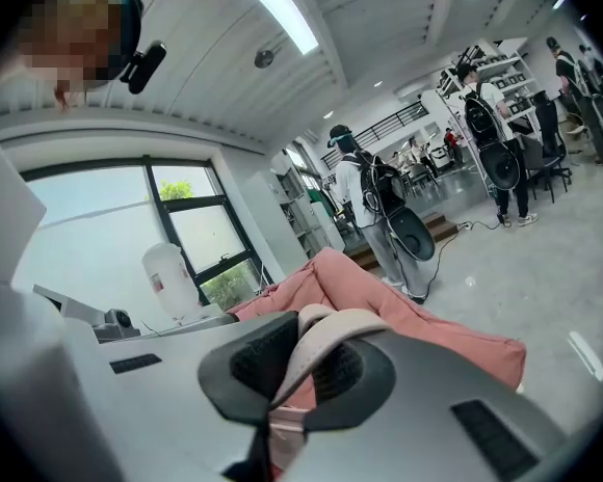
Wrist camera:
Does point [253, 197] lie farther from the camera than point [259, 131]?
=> No.
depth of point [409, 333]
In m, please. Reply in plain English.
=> Estimated at 0.35 meters.
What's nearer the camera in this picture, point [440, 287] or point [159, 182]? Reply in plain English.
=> It looks like point [440, 287] is nearer.
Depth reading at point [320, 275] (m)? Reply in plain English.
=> 0.63 meters, roughly.
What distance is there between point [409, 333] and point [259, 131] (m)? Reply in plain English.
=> Estimated: 3.25 meters.
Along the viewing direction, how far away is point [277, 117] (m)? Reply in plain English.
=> Looks like 2.32 meters.
